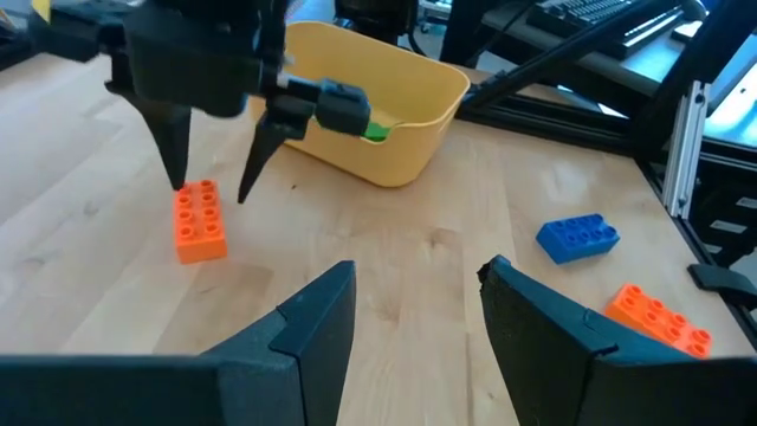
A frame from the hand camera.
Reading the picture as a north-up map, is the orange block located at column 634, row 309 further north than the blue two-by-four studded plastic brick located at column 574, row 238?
No.

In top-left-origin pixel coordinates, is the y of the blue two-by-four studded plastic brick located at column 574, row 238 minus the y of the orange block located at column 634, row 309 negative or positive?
Negative.

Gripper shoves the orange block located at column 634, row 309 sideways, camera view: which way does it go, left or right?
Right.

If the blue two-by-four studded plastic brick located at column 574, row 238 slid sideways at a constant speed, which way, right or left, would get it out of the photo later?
Left.

